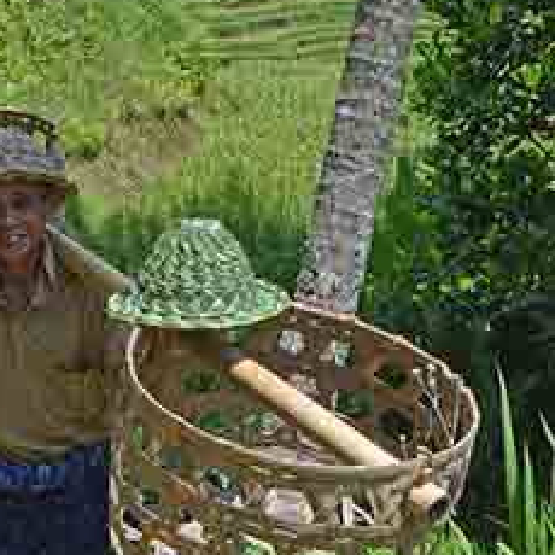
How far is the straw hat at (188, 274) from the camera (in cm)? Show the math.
Endpoints: (108, 301), (291, 301)
True size ≈ 26.1 cm
Size in the image = 291 - 108 = 183 px
Focal length ≈ 1270 px
Depth = focal length · true size / size in the image = 1270 · 26.1 / 183 = 181.1 cm
